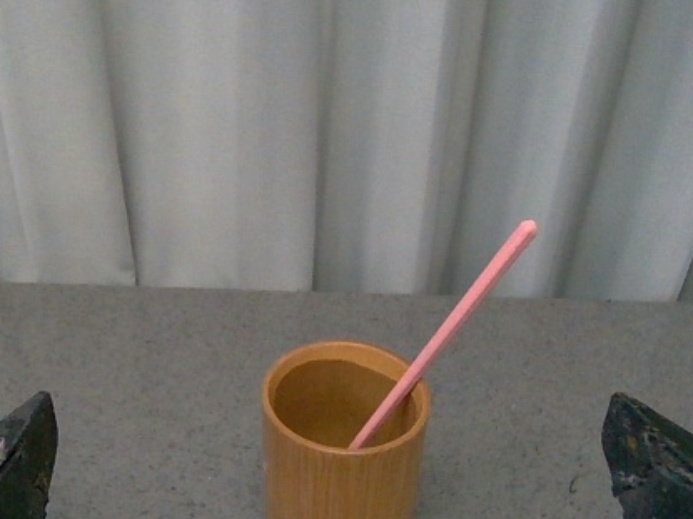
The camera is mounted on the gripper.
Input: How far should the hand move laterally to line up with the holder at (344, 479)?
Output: Should be 29 millimetres to the right.
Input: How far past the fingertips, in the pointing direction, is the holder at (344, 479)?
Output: About 137 millimetres.
